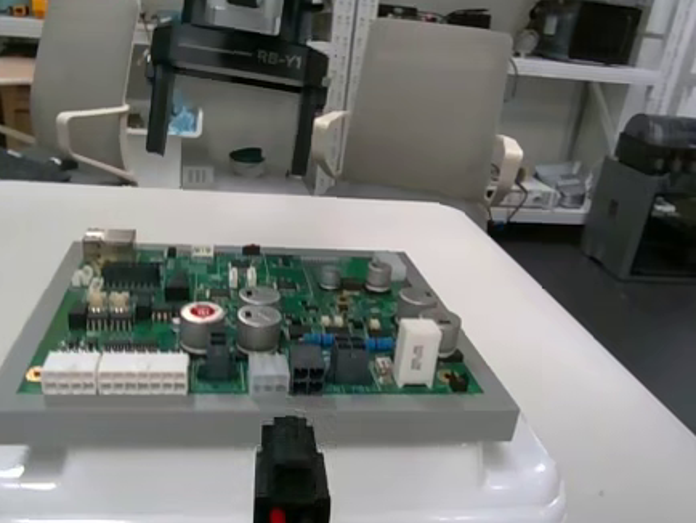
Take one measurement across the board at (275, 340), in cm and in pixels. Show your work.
True size ≈ 19.6 cm
Edges: (13, 340), (470, 340)
Size in the image = 470 - 13 = 457 px
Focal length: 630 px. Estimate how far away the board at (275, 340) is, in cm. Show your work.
Distance = focal length × true size / size in the image = 630 × 19.6 / 457 = 27.0 cm
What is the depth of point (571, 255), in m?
3.092
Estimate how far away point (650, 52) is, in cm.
291.9
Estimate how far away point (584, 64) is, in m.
2.842
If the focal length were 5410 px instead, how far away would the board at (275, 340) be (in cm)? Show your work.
Distance = focal length × true size / size in the image = 5410 × 19.6 / 457 = 232.0 cm
